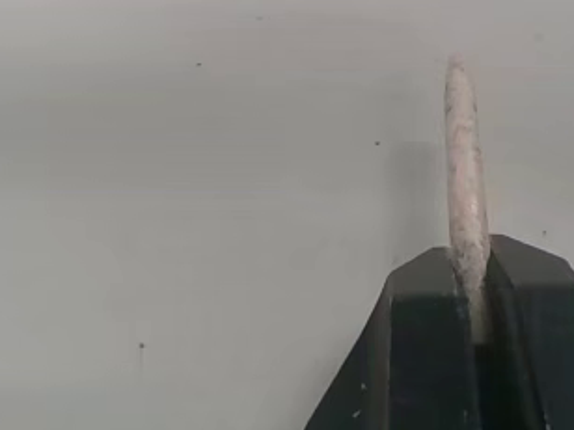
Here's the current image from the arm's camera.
Q1. camera to point column 118, row 350 distance pls
A rough figure will do.
A1. In camera coordinates, point column 118, row 350 has a depth of 112 mm.

Q2. is point column 328, row 105 further away than 300 mm from cam
A2. no

Q3. Which has the larger distance to the camera, point column 522, row 417 or point column 533, row 94?
A3. Of point column 522, row 417 and point column 533, row 94, the one farther from the camera is point column 533, row 94.

